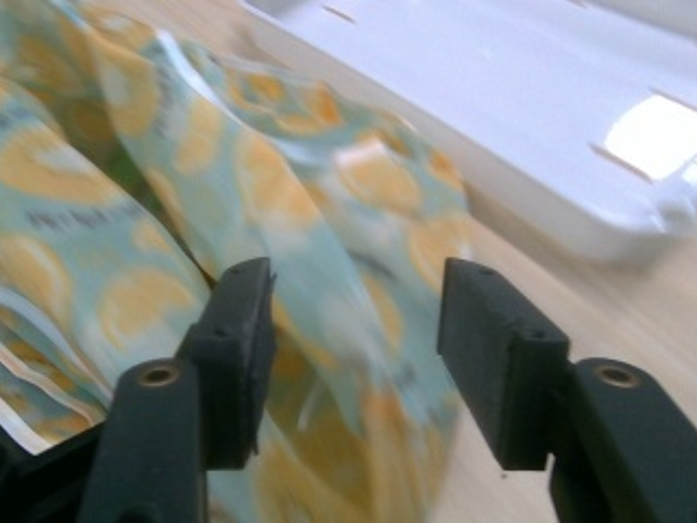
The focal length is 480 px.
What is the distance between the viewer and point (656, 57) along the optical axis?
31.9 centimetres

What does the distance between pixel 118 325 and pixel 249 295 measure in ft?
0.287

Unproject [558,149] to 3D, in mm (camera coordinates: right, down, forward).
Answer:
(122, -66, 285)

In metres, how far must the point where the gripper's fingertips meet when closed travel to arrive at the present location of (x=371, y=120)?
0.166

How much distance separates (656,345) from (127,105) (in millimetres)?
257

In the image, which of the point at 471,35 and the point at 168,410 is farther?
the point at 471,35

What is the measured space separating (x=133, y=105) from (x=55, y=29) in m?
0.064

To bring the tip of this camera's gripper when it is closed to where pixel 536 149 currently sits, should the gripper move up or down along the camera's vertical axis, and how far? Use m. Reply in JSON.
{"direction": "up", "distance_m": 0.072}

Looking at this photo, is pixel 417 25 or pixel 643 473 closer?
pixel 643 473

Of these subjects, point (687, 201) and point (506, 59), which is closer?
point (687, 201)

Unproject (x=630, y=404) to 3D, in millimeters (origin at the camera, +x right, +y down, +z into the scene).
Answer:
(37, 19, 64)

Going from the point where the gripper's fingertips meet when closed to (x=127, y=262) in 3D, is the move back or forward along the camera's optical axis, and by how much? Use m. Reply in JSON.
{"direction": "forward", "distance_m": 0.050}

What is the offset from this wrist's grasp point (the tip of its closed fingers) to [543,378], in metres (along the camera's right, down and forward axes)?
(0.030, 0.011, -0.037)

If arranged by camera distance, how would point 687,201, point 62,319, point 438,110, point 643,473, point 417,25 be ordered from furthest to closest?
1. point 417,25
2. point 438,110
3. point 687,201
4. point 62,319
5. point 643,473

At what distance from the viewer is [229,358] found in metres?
0.072

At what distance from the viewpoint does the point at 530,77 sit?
318mm

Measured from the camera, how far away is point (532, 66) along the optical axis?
1.063ft

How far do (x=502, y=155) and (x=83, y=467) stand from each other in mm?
221

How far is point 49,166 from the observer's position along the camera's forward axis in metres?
0.172

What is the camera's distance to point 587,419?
0.065 meters

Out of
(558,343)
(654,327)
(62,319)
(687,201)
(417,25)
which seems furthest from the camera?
(417,25)

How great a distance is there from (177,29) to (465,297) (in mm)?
386

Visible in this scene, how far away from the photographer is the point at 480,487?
0.644ft

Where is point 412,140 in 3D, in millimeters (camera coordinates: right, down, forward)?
(33, -64, 253)

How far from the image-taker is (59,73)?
218 mm

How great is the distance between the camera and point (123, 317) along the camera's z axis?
15.4cm

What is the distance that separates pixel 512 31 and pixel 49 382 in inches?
14.24
